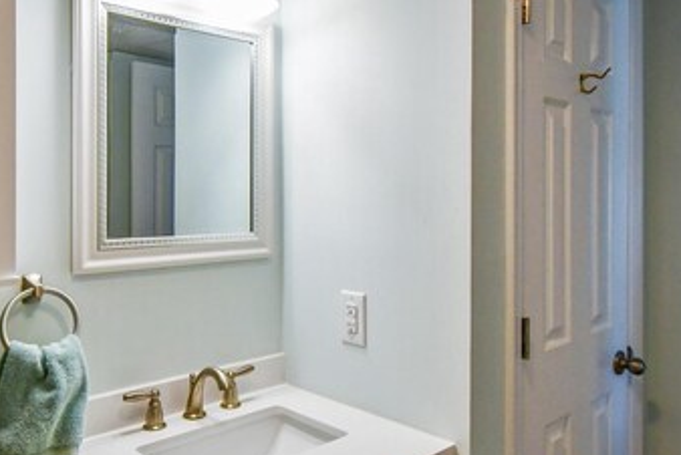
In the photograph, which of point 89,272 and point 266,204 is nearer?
point 89,272

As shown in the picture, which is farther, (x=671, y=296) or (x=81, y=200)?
(x=671, y=296)

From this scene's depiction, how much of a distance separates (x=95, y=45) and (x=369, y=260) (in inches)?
30.8

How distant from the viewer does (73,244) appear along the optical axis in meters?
1.38

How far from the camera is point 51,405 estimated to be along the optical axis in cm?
123

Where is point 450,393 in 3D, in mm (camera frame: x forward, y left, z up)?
(1385, -236, -361)

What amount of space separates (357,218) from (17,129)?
0.77m

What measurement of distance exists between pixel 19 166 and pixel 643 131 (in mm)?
1725

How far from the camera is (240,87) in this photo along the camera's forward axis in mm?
1700

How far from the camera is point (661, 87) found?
78.6 inches

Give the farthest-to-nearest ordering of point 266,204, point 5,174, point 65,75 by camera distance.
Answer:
point 266,204, point 65,75, point 5,174

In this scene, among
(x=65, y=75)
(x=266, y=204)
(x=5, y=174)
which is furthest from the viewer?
(x=266, y=204)

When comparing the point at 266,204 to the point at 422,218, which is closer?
the point at 422,218

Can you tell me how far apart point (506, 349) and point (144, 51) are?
1.07 m

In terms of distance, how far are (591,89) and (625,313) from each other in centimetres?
65

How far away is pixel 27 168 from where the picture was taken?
1.33 metres

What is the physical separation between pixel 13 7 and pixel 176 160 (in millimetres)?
504

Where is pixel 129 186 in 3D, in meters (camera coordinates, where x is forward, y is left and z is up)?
(1.48, 0.49, 0.09)

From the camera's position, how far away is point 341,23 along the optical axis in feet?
5.31

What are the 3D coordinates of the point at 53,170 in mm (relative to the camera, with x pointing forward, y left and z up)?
(1362, 613, 121)

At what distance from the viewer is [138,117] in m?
1.49

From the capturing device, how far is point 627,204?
1.90 metres

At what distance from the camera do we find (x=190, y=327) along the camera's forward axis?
1597 mm
